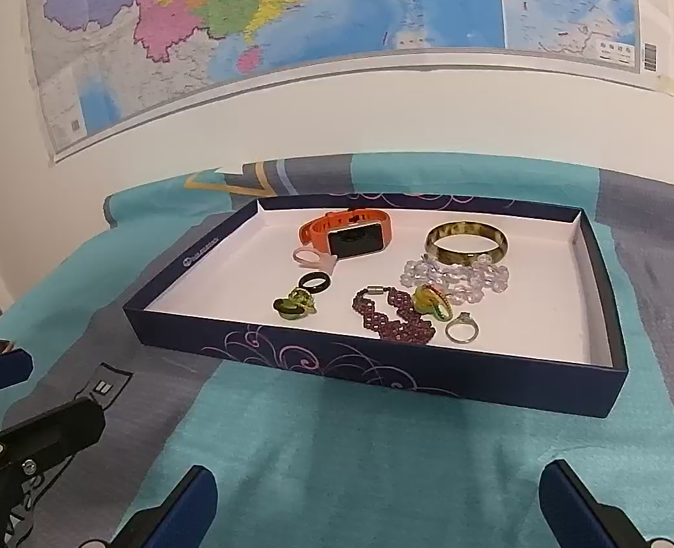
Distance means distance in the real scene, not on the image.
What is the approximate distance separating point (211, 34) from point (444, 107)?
292 mm

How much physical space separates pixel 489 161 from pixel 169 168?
0.43 meters

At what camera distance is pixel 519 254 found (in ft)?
0.90

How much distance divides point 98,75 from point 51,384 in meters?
0.50

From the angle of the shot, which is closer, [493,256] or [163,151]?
[493,256]

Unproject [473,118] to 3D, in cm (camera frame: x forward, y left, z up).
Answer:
(36.2, -13.0, 16.2)

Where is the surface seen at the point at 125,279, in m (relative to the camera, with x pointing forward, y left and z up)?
(0.364, 0.213, 0.004)

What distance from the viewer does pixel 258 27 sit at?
1.277 ft

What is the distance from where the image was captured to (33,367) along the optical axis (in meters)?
0.27

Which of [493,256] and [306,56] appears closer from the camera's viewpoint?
[493,256]

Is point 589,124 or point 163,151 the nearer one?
point 589,124

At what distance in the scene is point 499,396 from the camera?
16.1 centimetres

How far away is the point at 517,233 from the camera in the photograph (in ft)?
0.97

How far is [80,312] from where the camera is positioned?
0.33 metres

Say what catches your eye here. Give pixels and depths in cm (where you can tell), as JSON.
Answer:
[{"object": "tray", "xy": [373, 366], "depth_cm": 18.2}, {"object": "jewelry", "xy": [431, 301], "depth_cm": 22.4}, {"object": "bangle", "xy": [466, 241]}]

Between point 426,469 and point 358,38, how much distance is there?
15.50 inches

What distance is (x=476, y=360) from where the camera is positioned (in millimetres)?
156

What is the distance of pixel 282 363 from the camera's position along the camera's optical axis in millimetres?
208
